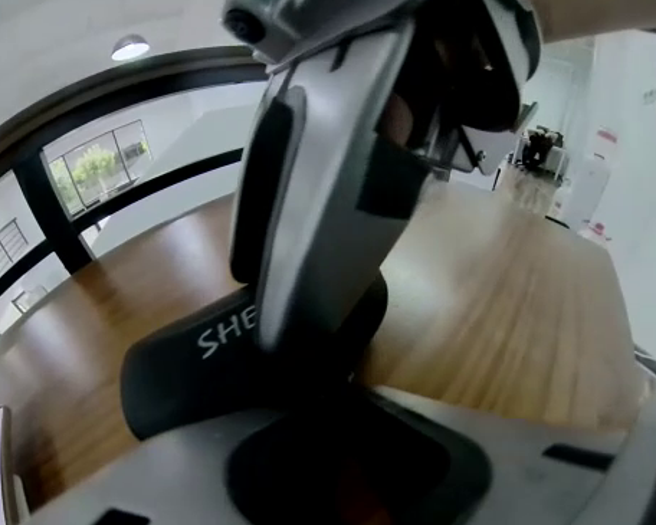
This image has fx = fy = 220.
Q1. Who's closer to the camera, pixel (x=499, y=312) or pixel (x=156, y=275)?
A1. Pixel (x=499, y=312).

Q2. How much farther from the viewer is pixel (x=156, y=291) than pixel (x=361, y=107)?
A2. About 11.3cm.

Q3. How far do you reckon pixel (x=173, y=284) is from pixel (x=433, y=304)?
A3. About 21.7cm.

Q4. what depth is pixel (x=173, y=284) at
A4. About 17.5cm.

Q5. Pixel (x=433, y=304) closer than 8cm to the lens? (yes/no)
A5. No.

Q6. Report the depth value at pixel (x=515, y=353).
A6. About 10.2cm.

